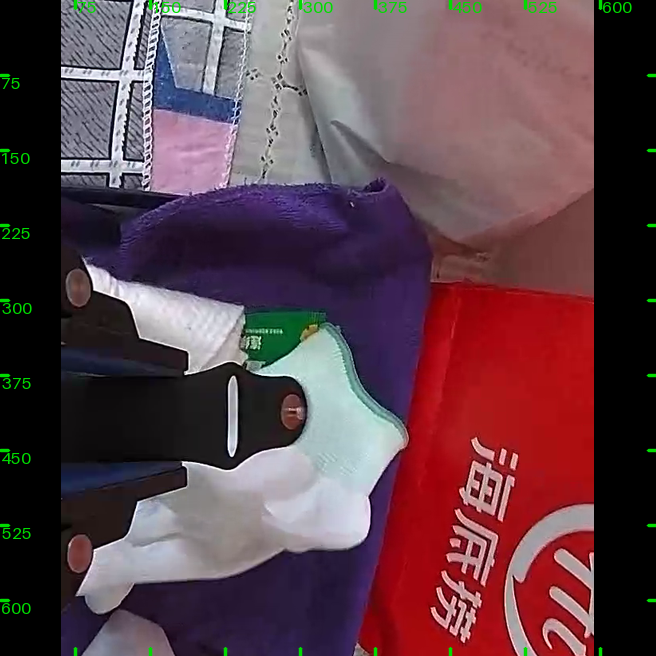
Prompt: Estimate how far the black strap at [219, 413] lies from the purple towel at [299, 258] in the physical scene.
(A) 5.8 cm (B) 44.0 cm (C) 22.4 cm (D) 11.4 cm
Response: D

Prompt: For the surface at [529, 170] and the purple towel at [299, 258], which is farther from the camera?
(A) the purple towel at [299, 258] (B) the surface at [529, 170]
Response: A

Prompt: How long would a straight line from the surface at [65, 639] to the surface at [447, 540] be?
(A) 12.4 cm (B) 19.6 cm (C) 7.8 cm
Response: B

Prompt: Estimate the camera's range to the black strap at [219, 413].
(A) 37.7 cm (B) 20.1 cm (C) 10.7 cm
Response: C

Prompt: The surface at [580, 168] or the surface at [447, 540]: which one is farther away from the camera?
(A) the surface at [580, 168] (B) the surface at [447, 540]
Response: B

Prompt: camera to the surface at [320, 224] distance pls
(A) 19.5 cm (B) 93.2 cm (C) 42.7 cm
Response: A

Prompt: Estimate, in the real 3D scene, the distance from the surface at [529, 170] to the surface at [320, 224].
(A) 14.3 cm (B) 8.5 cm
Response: B

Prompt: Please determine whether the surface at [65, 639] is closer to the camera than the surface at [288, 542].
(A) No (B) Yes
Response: A

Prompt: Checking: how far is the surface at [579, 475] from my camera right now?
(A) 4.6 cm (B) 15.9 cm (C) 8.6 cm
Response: B

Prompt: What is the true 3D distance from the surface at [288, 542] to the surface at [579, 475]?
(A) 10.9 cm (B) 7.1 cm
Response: A

